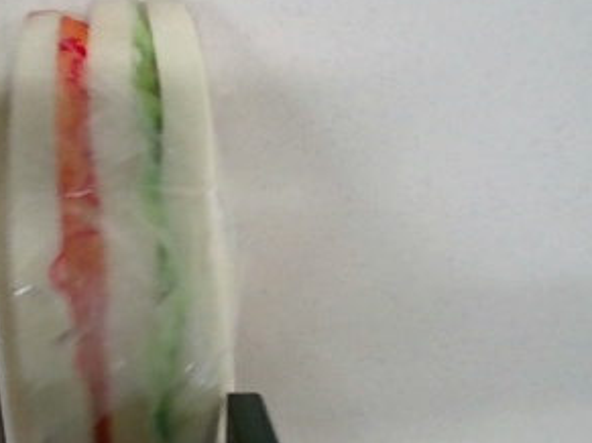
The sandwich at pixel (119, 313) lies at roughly 14.8 cm from the camera.
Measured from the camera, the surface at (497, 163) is 24.1 cm away.
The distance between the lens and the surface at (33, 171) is 15.1 cm.
